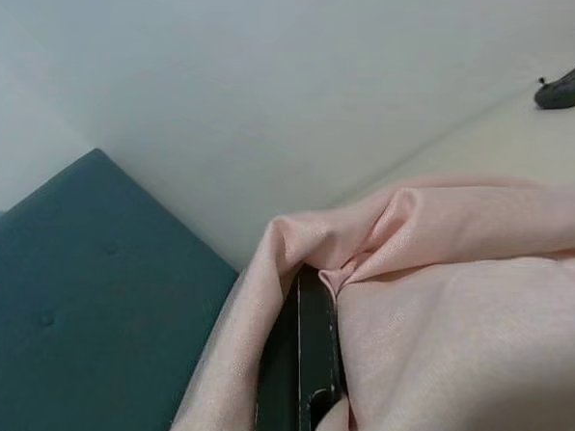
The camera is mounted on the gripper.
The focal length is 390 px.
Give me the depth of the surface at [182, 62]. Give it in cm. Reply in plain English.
The z-distance from the camera to the surface at [182, 62] is 82 cm.
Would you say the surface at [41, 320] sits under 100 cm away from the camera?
yep
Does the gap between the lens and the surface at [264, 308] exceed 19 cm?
nope
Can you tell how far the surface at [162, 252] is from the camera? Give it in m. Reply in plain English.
From the viewpoint of this photo, the surface at [162, 252] is 0.97 m away.
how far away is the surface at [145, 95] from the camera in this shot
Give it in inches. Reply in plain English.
Seen from the camera, the surface at [145, 95] lies at a depth of 34 in.
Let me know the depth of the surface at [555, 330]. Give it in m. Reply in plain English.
Along the camera's viewing axis, the surface at [555, 330] is 0.07 m out.
